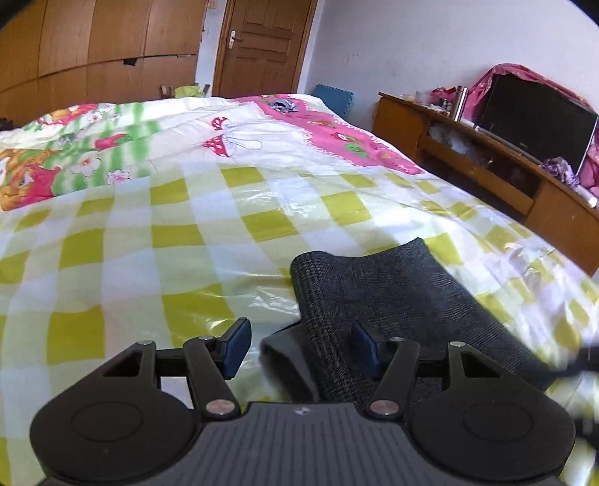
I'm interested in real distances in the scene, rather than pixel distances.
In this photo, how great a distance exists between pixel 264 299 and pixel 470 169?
3.450 feet

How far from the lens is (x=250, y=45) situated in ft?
6.46

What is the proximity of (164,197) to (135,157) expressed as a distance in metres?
0.16

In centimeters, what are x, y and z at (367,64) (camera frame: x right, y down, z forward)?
(50.5, -153.6, 176.9)

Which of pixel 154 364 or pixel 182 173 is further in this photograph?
pixel 182 173

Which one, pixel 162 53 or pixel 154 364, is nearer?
pixel 154 364

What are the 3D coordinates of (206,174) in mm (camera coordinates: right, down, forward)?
(-144, -125, 383)

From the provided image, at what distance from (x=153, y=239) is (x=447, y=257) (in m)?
0.36

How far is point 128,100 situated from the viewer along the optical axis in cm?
142.8

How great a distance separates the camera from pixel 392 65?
159.0 cm

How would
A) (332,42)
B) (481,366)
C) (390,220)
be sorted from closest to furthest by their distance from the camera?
(481,366) < (390,220) < (332,42)

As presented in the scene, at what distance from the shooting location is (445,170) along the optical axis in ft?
3.53

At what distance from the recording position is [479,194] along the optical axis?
0.94 meters

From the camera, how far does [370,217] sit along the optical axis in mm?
366

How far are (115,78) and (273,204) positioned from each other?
1.93 metres

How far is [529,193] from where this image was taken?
79.6 centimetres

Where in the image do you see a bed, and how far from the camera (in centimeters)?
(131, 243), 25.1 centimeters

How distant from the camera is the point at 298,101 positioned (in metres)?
1.07
